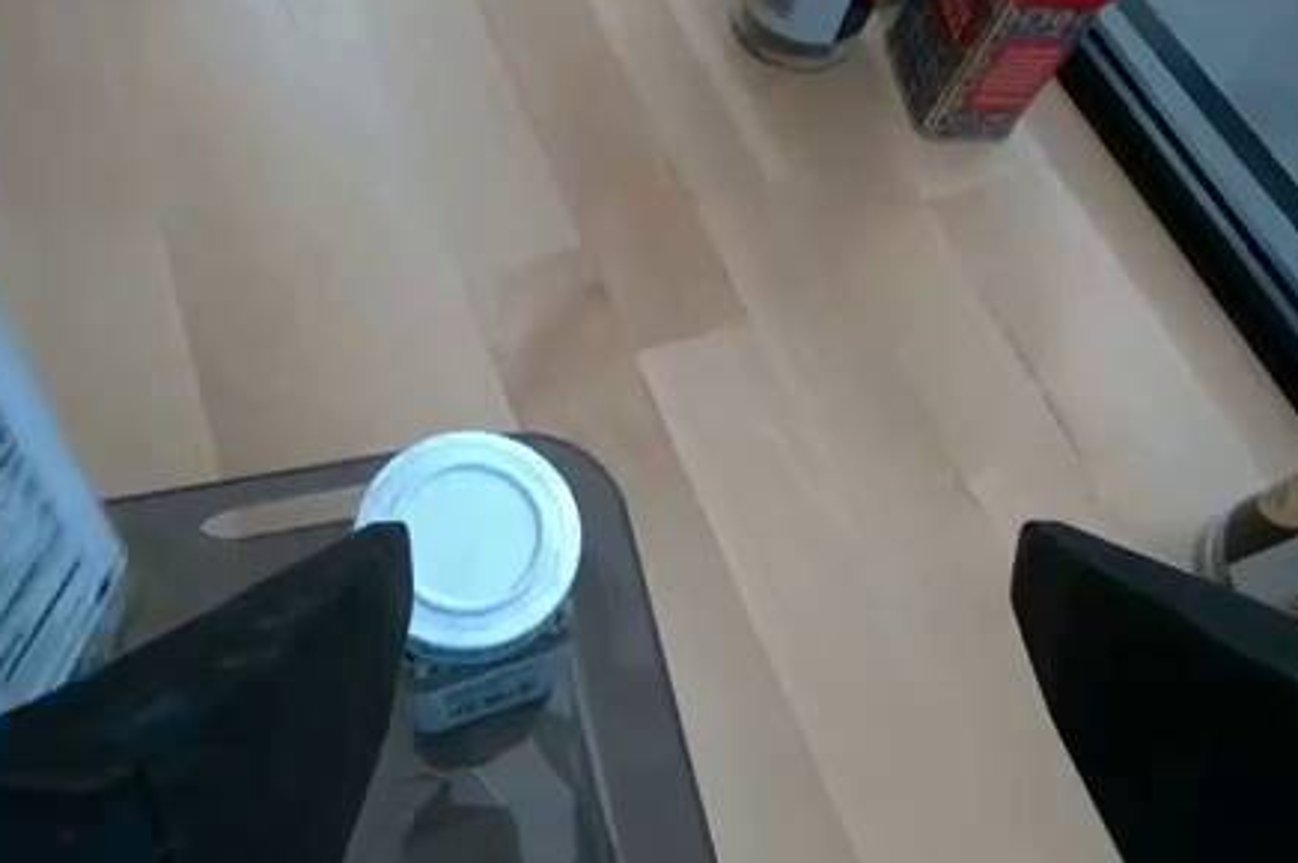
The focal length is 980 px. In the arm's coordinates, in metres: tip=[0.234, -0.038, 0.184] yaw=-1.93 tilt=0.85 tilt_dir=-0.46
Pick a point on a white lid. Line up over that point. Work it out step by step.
White lid: at (480, 498)
Going straight down, the gripper lands at: (591, 788)
Gap right in the image ≈ -0.032 m
Gap up in the image ≈ 0.042 m
Image right, in the arm's axes = (cos(yaw), sin(yaw)) = (cos(-1.93), sin(-1.93)) = (-0.352, -0.936)
Image up, in the arm's axes = (-sin(yaw), cos(yaw)) = (0.936, -0.352)
Move = gap right × image right + gap up × image up = -0.032 × (-0.352, -0.936) + 0.042 × (0.936, -0.352) = (0.051, 0.015) m
Goal = tip + move = (0.234, -0.038) + (0.051, 0.015) = (0.285, -0.023) m
Length of the move = √(0.051² + 0.015²) = 0.053 m
Lined up before the move (within 0.02 m)? 0.053 ≥ 0.02, so no
